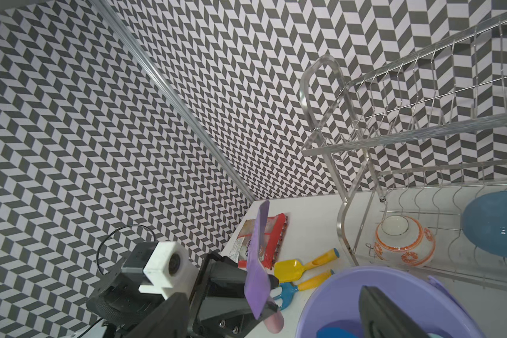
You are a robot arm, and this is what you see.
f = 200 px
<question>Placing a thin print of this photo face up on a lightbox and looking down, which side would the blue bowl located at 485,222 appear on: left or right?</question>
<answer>right</answer>
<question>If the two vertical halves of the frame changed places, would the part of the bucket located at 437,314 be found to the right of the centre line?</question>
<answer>no</answer>
